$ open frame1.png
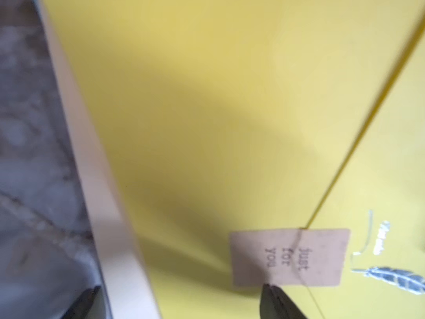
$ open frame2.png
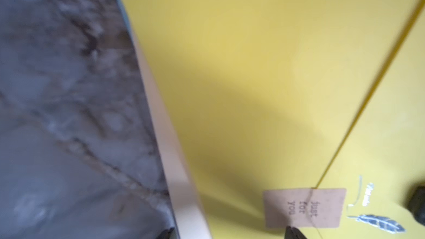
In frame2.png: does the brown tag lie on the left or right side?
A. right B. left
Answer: A.
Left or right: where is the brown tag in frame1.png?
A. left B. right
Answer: B.
